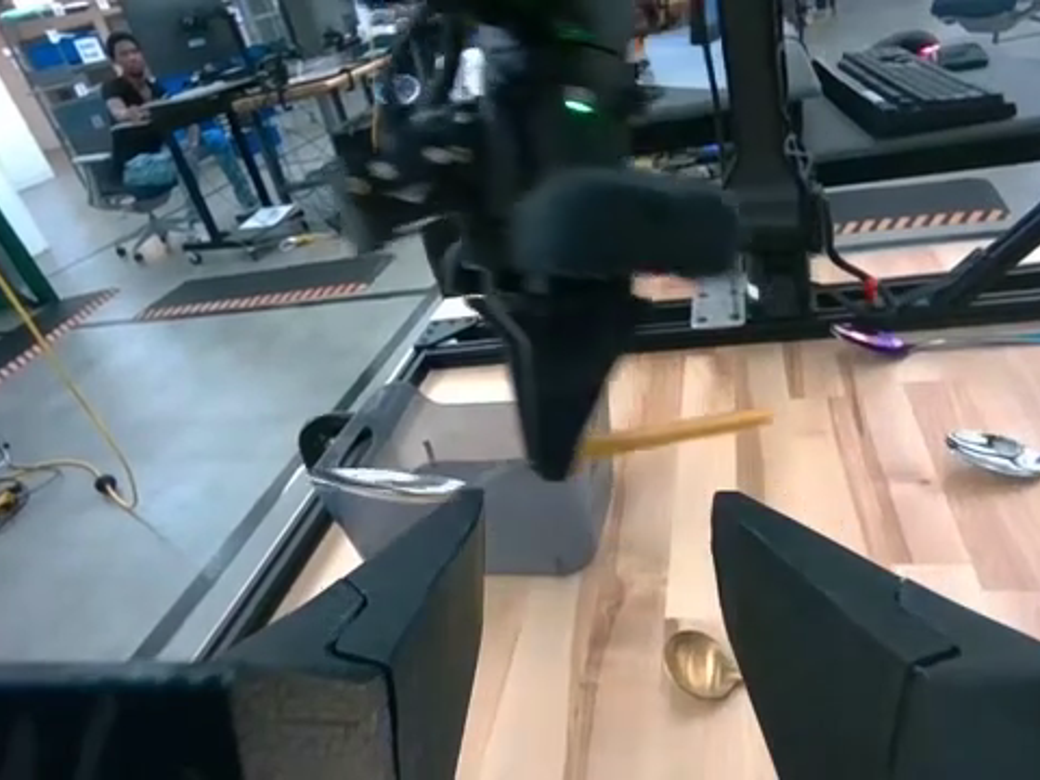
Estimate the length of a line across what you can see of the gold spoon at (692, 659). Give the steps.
Real span ~ 4.1 cm
Endpoints: (671, 637), (727, 694)
Apparent span = sqrt((727 - 671)**2 + (694 - 637)**2) = 80 px
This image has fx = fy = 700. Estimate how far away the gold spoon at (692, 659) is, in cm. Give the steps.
Distance from the camera = focal length * real span / apparent span = 700 * 4.1 / 80 = 35.9 cm
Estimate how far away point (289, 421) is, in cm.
254.4
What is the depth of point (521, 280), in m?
0.254
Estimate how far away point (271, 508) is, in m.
2.121
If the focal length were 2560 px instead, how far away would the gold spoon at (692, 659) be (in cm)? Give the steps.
Distance from the camera = focal length * real span / apparent span = 2560 * 4.1 / 80 = 131.2 cm
